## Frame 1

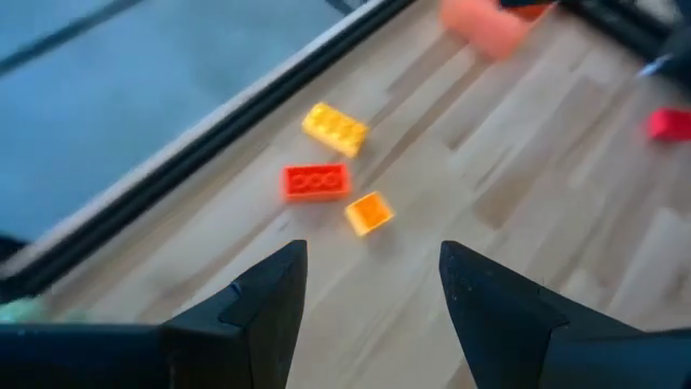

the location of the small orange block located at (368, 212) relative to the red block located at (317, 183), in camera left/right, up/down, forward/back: 5.1 cm right, 2.9 cm down and 1.1 cm back
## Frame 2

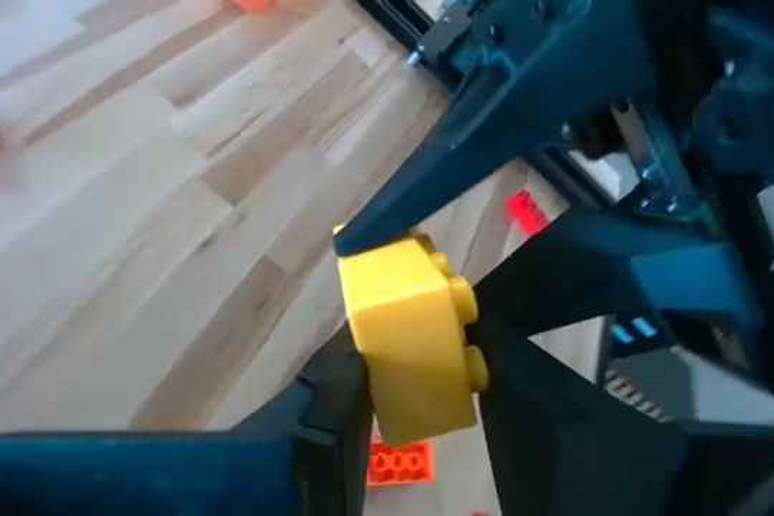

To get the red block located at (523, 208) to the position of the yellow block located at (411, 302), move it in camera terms 18.0 cm left, 7.8 cm down and 52.1 cm back.
